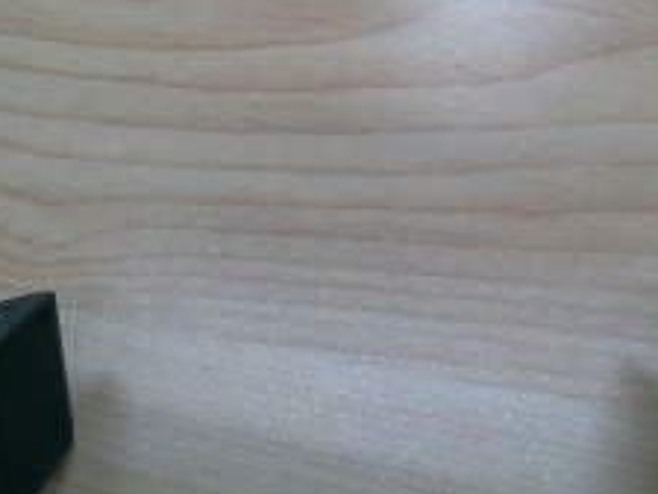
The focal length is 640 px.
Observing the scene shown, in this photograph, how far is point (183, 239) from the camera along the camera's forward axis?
0.11 meters

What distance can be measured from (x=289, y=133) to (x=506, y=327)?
54mm

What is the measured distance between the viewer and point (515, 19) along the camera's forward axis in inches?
5.49

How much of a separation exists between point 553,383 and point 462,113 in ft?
0.18

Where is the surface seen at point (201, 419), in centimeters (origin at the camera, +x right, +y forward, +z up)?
(-2.0, 9.6, -2.6)

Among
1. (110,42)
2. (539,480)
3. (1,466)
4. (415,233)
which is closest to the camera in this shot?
(1,466)

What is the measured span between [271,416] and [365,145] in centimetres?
5.4

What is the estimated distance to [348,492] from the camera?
0.300 feet

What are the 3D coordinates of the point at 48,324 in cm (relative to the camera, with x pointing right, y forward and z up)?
(-3.6, 8.0, -1.0)

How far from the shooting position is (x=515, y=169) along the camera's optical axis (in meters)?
0.12

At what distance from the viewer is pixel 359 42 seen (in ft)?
0.44

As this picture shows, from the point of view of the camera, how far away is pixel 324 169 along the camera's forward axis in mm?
119

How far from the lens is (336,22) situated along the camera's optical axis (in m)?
0.14

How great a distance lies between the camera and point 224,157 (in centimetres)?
12.0

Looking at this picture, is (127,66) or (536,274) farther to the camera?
(127,66)

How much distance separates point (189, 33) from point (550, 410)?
0.335ft

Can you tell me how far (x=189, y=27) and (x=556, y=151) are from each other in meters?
0.08

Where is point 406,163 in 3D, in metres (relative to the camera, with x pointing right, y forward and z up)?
(0.015, 0.121, 0.016)

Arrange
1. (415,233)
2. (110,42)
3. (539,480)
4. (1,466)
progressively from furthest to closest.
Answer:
1. (110,42)
2. (415,233)
3. (539,480)
4. (1,466)

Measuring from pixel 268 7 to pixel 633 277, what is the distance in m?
0.09

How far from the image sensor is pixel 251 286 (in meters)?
0.11

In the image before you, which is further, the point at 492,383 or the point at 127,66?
the point at 127,66
